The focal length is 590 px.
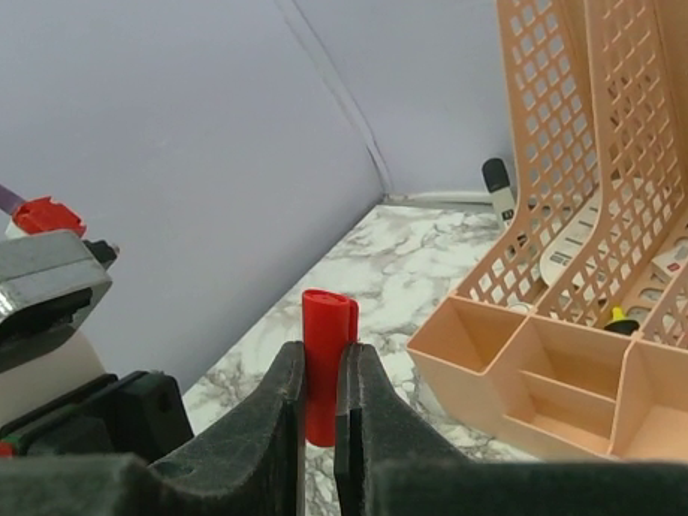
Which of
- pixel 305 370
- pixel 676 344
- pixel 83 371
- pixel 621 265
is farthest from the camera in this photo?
pixel 621 265

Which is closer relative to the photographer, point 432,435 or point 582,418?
point 432,435

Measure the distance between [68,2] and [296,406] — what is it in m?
0.693

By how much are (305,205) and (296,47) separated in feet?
0.712

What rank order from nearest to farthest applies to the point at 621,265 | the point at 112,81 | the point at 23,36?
the point at 621,265
the point at 23,36
the point at 112,81

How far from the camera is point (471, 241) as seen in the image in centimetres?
70.2

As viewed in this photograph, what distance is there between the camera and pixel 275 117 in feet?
2.665

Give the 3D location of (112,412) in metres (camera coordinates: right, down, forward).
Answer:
(-0.082, 0.055, 0.208)

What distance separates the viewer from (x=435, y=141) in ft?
2.581

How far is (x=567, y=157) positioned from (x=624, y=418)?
0.948 feet

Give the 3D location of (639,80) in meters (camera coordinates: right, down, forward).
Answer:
(0.241, -0.145, 0.478)

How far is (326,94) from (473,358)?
487 millimetres

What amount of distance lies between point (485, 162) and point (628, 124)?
0.804 ft

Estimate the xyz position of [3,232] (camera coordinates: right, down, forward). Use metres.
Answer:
(-0.366, -0.027, 0.637)

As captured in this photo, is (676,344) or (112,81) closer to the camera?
(676,344)

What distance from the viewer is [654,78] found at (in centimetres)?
49.4

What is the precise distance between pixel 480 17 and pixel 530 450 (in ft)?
1.409

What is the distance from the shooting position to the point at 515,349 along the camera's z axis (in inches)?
16.53

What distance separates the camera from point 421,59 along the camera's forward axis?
0.708m

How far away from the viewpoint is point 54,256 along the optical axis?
17.8 centimetres

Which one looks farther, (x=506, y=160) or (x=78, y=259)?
(x=506, y=160)

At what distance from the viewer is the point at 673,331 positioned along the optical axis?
1.314ft

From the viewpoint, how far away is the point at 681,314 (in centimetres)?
40.0
